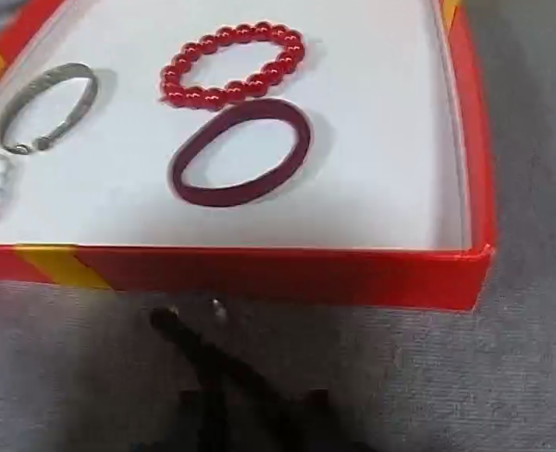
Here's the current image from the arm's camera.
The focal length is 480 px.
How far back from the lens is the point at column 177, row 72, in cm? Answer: About 21.0 centimeters.
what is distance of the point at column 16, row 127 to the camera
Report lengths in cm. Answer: About 23.0 centimeters.
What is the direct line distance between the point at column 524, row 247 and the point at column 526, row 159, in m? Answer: About 0.043 meters.
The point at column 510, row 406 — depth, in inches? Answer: About 4.5 inches.
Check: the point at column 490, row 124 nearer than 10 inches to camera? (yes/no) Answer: Yes.
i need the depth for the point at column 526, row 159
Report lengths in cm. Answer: About 16.6 centimeters.
